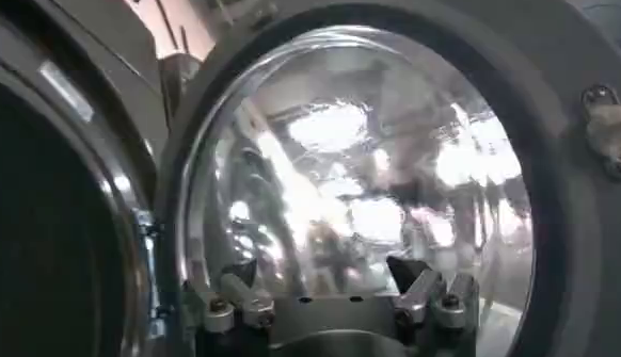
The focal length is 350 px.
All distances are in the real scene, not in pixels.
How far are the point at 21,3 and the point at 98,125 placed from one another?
0.142m

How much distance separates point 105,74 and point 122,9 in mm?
175

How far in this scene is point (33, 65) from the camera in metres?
0.377

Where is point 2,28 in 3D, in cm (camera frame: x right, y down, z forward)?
(-30.4, -14.8, 34.9)

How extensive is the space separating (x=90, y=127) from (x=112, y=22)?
17.9 centimetres

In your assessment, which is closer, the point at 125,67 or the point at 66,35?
the point at 66,35

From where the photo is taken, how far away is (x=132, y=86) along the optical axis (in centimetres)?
51.3

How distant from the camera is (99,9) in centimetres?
48.7

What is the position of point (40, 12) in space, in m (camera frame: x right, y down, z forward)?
(-0.286, -0.176, 0.374)

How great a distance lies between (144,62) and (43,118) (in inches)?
9.10

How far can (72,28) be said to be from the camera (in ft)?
1.352

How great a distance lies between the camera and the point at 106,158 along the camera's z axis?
0.453 m

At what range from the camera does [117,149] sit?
1.540 feet

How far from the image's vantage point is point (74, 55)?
0.416 m

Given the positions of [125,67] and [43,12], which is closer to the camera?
[43,12]

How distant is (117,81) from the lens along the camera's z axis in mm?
477

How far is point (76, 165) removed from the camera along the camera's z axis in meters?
0.431

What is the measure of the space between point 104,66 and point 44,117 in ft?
0.344

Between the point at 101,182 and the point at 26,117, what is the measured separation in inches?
4.28

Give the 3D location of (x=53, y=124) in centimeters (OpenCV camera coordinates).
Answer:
(-29.0, -6.1, 39.6)
